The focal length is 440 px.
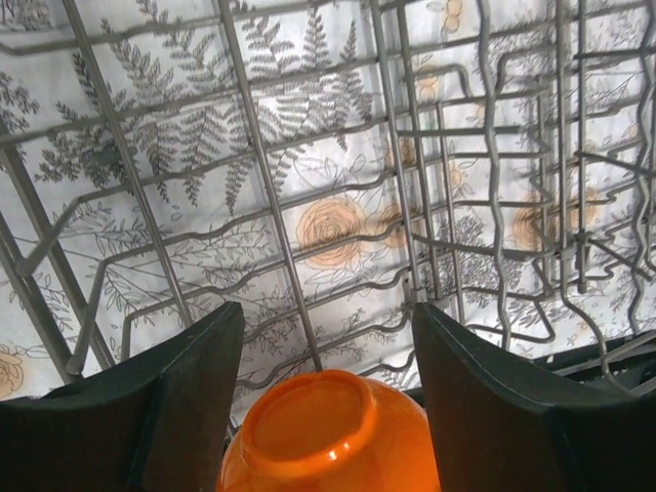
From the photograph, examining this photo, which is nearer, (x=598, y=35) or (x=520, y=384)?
(x=520, y=384)

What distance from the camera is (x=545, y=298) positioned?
308mm

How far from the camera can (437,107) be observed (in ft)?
0.79

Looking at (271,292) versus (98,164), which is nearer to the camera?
(98,164)

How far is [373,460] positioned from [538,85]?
23.0 cm

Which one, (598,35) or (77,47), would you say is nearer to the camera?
(77,47)

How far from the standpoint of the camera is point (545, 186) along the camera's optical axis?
28.4 cm

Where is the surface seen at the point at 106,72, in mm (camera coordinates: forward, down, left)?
(184, -72, 92)

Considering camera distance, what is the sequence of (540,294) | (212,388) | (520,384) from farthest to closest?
(540,294) → (212,388) → (520,384)

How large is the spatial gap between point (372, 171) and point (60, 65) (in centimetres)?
14.9

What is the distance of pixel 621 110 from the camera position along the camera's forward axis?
29.0 centimetres

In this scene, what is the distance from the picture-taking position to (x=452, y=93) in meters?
0.24

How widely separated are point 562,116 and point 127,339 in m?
0.28

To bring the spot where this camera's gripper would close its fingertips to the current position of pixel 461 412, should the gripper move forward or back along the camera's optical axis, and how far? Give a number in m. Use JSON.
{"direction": "back", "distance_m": 0.054}

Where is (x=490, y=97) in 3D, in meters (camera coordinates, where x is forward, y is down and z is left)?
(0.252, -0.085, -0.094)

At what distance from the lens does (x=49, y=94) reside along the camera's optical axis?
0.588ft

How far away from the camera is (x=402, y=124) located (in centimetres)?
23.7

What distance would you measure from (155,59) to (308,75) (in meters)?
0.07

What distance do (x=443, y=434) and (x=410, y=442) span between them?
2.35 inches

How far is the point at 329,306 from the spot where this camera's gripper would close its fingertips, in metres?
0.10

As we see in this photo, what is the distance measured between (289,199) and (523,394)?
17.2 cm

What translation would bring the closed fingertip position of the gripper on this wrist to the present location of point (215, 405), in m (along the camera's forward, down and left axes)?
(-0.034, 0.021, 0.030)

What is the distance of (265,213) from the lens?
222mm

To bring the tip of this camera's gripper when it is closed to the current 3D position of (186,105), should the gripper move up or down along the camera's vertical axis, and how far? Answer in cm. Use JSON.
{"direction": "up", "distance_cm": 8.3}

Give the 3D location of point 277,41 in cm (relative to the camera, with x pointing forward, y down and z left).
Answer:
(20.4, -9.4, 2.3)

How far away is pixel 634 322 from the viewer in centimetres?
35.2

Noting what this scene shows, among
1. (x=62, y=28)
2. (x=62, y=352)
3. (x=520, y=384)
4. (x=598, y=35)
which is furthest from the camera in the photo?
(x=598, y=35)
